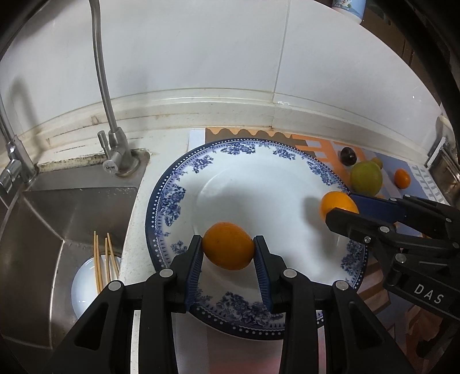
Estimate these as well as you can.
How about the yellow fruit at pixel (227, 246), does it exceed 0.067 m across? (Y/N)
N
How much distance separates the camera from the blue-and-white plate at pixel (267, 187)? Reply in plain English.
The blue-and-white plate at pixel (267, 187) has a depth from the camera of 18.1 cm.
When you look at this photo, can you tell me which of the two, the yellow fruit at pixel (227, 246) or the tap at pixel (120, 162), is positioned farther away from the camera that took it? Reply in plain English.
Between the yellow fruit at pixel (227, 246) and the tap at pixel (120, 162), the one lying at greater depth is the tap.
